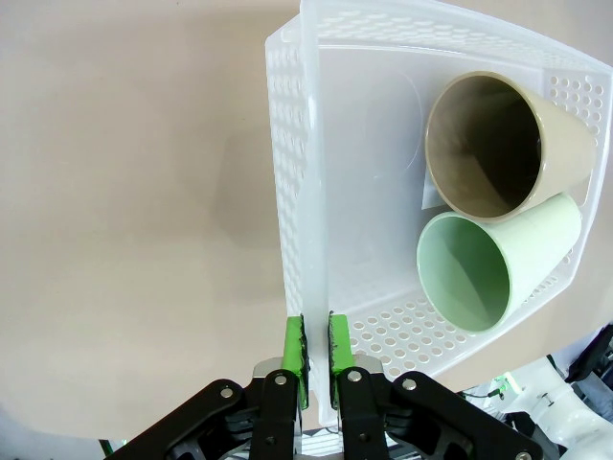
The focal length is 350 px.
* **point (x=542, y=396) distance to camera:** 23 in
* **point (x=134, y=158) distance to camera:** 8 in
* **point (x=366, y=224) observed depth:** 9 in
* **more remote of point (x=140, y=300) and point (x=401, y=96):** point (x=140, y=300)
* **camera-nearest of point (x=146, y=326) and point (x=140, y=98):** point (x=140, y=98)
